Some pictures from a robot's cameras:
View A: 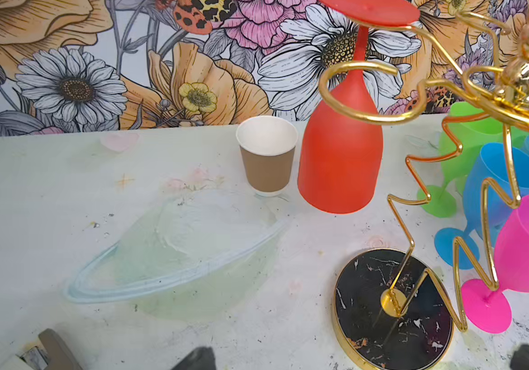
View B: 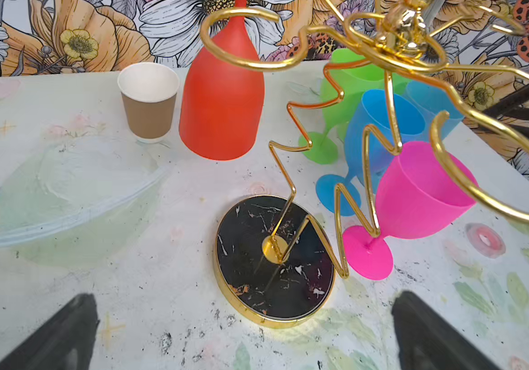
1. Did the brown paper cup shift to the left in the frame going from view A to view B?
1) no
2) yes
2
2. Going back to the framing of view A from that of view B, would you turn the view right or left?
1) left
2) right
1
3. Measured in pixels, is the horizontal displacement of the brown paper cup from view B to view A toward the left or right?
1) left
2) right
2
